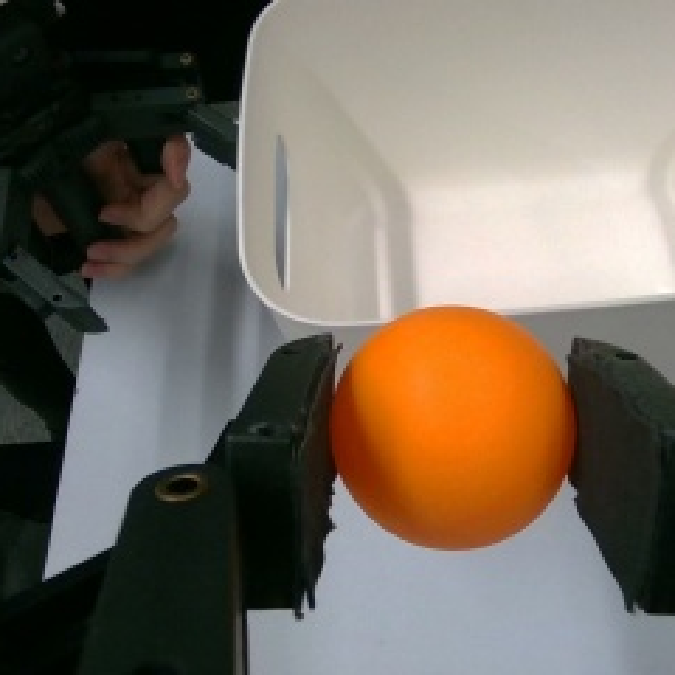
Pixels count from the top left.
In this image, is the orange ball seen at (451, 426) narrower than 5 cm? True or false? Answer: true
